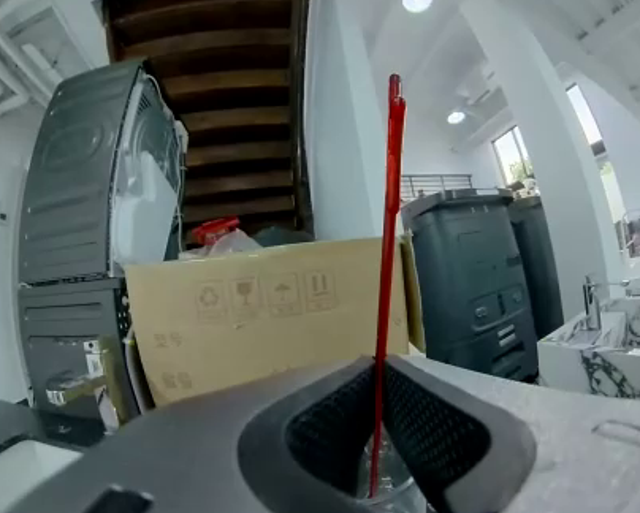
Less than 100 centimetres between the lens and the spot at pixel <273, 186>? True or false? False.
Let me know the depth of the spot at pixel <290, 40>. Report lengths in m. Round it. 1.26 metres.
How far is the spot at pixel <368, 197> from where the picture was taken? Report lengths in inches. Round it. 28 inches.
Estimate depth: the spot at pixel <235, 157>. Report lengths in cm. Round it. 188 centimetres.
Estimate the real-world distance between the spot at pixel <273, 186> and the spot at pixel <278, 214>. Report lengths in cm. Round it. 40 centimetres.
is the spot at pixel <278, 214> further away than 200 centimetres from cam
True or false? True.
